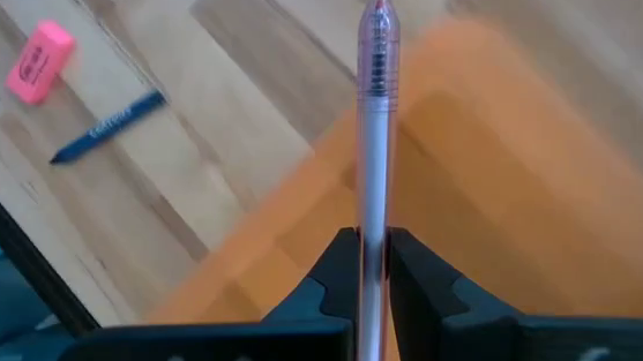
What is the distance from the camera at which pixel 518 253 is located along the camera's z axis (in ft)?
0.614

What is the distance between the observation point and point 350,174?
20.5 cm

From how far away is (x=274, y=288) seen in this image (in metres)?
0.219

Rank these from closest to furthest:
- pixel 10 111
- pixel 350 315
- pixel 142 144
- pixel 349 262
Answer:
pixel 350 315
pixel 349 262
pixel 142 144
pixel 10 111

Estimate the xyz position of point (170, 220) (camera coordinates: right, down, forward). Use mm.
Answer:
(-91, 25, 232)

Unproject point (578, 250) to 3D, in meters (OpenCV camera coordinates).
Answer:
(0.129, 0.035, 0.180)

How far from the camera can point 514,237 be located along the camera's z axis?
7.37 inches

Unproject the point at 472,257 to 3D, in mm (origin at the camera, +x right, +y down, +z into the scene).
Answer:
(80, 41, 192)

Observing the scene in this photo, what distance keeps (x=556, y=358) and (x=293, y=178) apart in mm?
182

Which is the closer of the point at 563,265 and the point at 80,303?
the point at 563,265

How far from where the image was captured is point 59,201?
0.820 ft

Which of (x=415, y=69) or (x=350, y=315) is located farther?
(x=415, y=69)

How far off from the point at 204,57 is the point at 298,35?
57 mm

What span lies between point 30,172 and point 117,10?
0.394 feet

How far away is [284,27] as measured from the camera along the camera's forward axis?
0.683 ft

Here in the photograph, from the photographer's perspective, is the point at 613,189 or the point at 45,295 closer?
the point at 613,189

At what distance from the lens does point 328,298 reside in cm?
6.6

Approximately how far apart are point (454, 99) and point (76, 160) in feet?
0.761

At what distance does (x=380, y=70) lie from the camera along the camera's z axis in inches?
3.56

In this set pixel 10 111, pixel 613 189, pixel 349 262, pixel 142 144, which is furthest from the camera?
pixel 10 111

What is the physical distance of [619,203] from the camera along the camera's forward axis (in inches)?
6.88

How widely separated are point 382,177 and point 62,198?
238mm

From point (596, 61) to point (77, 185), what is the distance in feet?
0.995
